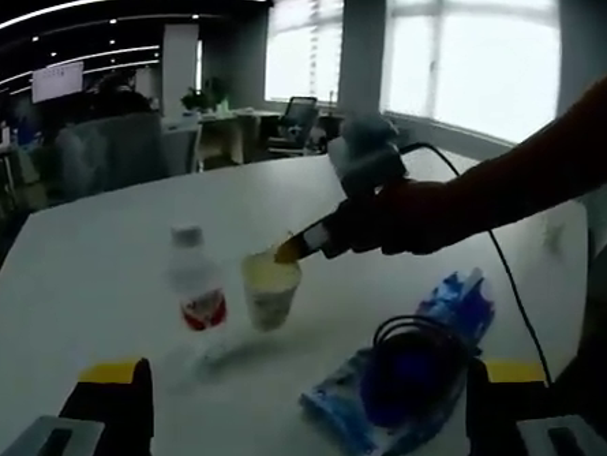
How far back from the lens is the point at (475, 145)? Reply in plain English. In camera coordinates, the point at (475, 145) has a depth of 81.5 inches.
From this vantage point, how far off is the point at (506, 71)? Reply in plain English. The camera sees the point at (506, 71) at a depth of 64.0 inches.
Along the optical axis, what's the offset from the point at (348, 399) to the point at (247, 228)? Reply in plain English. Relative to the camera, the point at (247, 228) is deeper than the point at (348, 399) by 14.1 inches.
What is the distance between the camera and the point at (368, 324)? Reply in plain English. The distance between the lens and the point at (368, 324) is 15.1 inches.
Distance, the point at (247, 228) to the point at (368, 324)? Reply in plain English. distance from the point at (247, 228) to the point at (368, 324) is roughly 14.0 inches
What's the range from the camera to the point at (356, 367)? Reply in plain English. The point at (356, 367) appears at a camera distance of 12.3 inches.
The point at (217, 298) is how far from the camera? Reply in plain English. Seen from the camera, the point at (217, 298) lies at a depth of 11.3 inches.
